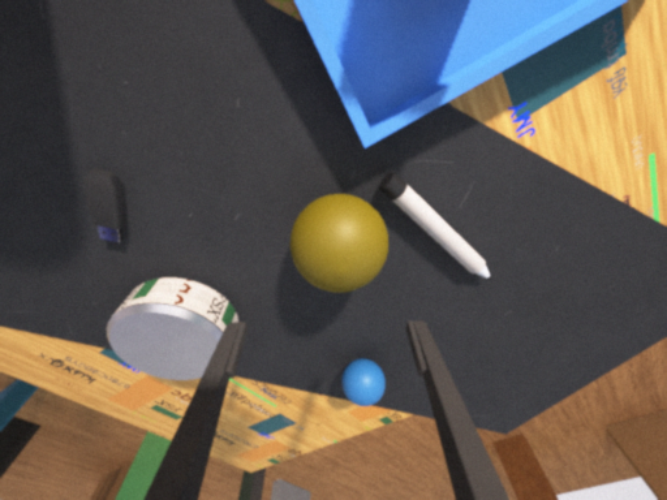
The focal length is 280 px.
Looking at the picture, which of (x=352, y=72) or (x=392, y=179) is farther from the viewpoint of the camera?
(x=392, y=179)

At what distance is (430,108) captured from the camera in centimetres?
13.5

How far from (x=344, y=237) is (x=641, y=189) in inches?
8.04

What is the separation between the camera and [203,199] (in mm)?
177

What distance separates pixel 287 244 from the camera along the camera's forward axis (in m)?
0.198

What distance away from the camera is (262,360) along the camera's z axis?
0.887ft

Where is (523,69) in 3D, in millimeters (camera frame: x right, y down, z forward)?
(97, -93, 145)

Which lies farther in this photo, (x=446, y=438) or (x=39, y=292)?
(x=39, y=292)

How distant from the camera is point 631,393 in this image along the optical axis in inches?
74.52

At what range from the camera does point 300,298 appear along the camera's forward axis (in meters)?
0.227

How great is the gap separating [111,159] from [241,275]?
10.5 centimetres

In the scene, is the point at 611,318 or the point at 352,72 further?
the point at 611,318

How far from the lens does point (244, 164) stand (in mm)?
166

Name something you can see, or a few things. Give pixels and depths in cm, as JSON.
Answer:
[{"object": "can", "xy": [170, 327], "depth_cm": 19.1}, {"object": "marker", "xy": [433, 223], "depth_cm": 17.7}, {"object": "ball", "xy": [339, 242], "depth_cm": 13.6}]

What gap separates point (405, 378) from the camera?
29.4 centimetres

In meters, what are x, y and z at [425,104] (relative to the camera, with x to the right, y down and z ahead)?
(0.044, -0.069, 0.134)

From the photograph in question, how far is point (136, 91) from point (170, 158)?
34mm
